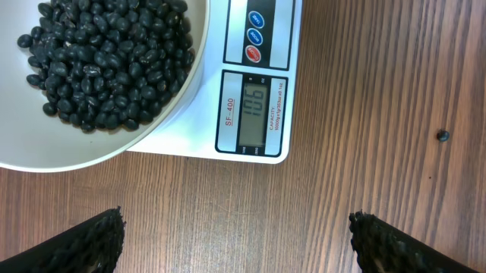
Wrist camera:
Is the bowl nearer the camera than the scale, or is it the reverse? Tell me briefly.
It looks like the bowl is nearer.
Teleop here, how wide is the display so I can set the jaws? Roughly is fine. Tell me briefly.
Roughly 2 cm.
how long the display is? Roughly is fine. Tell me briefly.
It's 5 cm long.
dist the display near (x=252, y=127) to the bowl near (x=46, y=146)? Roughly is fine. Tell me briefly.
That's roughly 14 cm.
